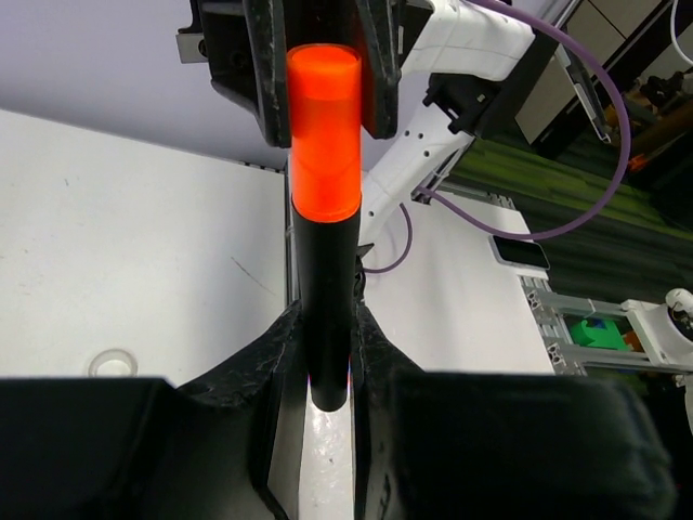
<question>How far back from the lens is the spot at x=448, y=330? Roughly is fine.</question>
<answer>30 in</answer>
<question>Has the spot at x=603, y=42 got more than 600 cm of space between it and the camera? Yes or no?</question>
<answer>no</answer>
